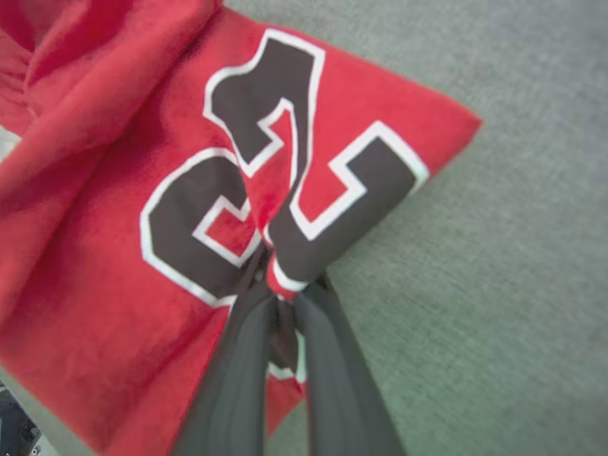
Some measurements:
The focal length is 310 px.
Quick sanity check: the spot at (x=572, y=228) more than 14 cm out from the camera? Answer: no
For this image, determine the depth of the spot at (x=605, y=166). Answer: about 10.6 cm
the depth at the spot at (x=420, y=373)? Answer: about 10.6 cm
